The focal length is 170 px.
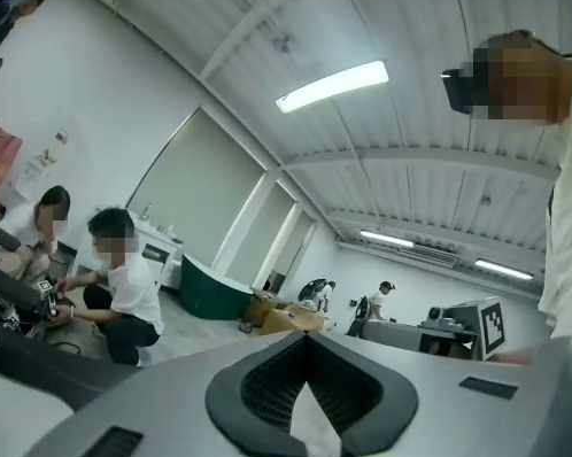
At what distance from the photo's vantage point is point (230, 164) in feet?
9.802

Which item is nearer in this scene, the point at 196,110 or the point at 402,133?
the point at 402,133

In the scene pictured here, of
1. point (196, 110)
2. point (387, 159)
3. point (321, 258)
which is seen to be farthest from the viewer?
point (321, 258)

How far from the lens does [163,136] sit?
85.08 inches

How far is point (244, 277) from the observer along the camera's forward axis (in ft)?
11.681

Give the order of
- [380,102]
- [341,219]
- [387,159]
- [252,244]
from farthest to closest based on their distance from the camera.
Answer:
[341,219]
[252,244]
[387,159]
[380,102]

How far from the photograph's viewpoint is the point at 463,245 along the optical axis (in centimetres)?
219.9

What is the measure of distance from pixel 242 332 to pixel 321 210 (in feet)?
10.492

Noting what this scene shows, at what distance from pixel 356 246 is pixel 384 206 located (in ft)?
6.472

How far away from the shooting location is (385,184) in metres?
2.570

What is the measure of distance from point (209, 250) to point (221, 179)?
4.117 feet

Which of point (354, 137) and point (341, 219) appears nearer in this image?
point (354, 137)

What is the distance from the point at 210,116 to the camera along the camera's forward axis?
8.399 feet

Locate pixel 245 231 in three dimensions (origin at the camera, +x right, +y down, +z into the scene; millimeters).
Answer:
(-765, 49, 3248)

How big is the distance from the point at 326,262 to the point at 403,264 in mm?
2252

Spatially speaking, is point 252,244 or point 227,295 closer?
point 227,295

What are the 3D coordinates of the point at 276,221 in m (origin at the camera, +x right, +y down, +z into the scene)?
(-0.221, -0.169, 3.915)

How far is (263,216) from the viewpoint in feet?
12.022

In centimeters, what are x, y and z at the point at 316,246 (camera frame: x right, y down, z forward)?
(84.1, 49.2, 473.3)

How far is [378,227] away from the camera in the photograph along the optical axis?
12.323ft

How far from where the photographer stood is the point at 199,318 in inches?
84.69

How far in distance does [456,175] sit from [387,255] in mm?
3071

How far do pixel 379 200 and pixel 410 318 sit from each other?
306.2 cm
